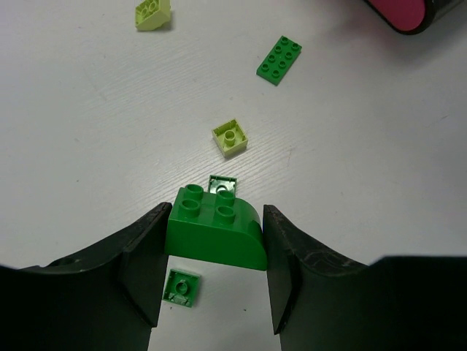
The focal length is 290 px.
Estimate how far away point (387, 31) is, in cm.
39.2
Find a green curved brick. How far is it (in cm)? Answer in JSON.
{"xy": [215, 227], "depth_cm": 12.5}
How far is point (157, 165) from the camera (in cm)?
34.7
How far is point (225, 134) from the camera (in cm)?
33.3
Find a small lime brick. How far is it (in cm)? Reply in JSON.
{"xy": [230, 138], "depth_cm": 34.7}
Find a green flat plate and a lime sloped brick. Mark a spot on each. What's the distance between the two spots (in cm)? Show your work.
Green flat plate: pixel (279, 60), depth ≈ 37.2 cm
Lime sloped brick: pixel (153, 14), depth ≈ 36.6 cm
Gap across the image ≈ 17.2 cm
Depth gap = 37.2 - 36.6 = 0.6 cm
Total distance = sqrt(gap across the image^2 + depth gap^2) = sqrt(17.2^2 + 0.6^2) = 17.2 cm
